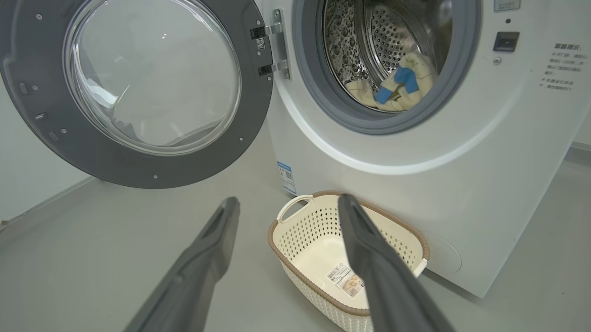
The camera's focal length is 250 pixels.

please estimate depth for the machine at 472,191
Around 36.8 centimeters.
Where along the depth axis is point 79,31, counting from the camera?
Around 34.5 centimeters.
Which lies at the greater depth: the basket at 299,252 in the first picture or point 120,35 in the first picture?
The basket at 299,252 in the first picture.
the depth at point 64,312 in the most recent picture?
Around 56.9 centimeters.
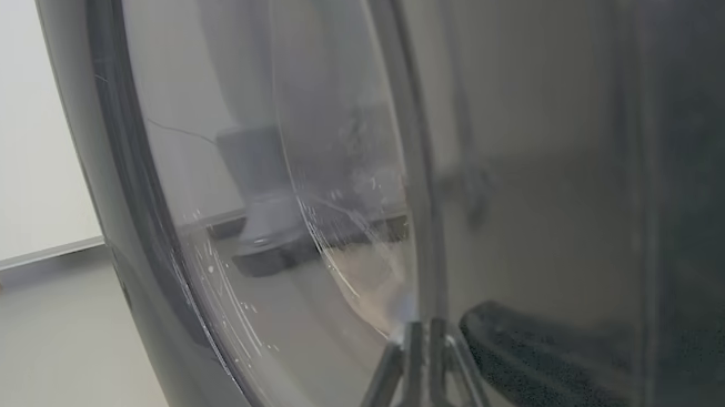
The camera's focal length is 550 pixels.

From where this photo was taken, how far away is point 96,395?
Around 82.6 centimeters.
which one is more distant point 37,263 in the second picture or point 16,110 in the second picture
Point 37,263 in the second picture.
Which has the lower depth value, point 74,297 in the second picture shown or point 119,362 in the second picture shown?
Point 119,362 in the second picture shown.
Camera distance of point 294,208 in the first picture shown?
Around 76.0 centimeters.
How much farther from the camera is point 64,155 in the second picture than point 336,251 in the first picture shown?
47.4 centimeters.
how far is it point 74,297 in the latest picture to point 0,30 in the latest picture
Around 47.1 centimeters.
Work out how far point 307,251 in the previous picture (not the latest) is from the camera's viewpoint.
Around 62.2 centimeters.
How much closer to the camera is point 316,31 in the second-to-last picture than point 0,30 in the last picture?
48.6 centimeters.
